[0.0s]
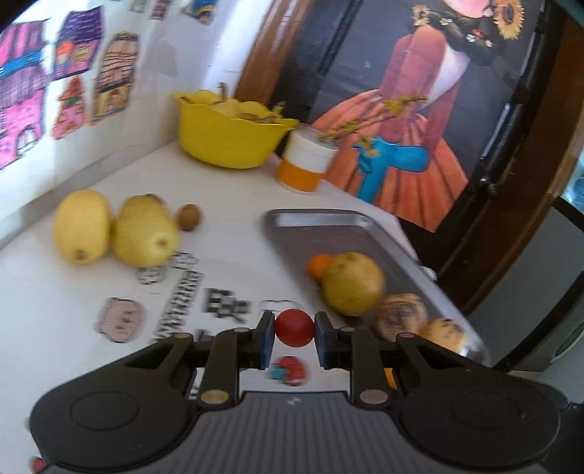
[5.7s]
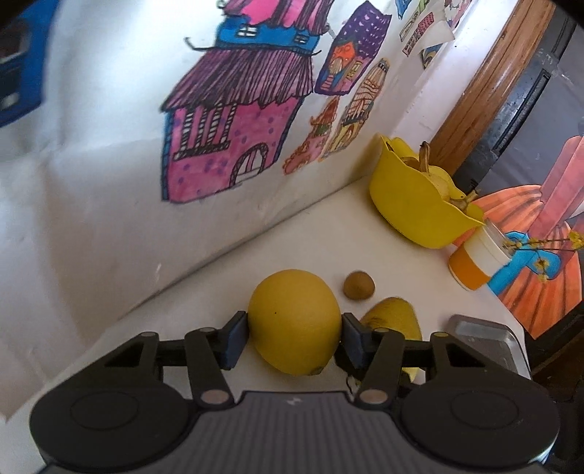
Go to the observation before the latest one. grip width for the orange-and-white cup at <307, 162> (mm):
78
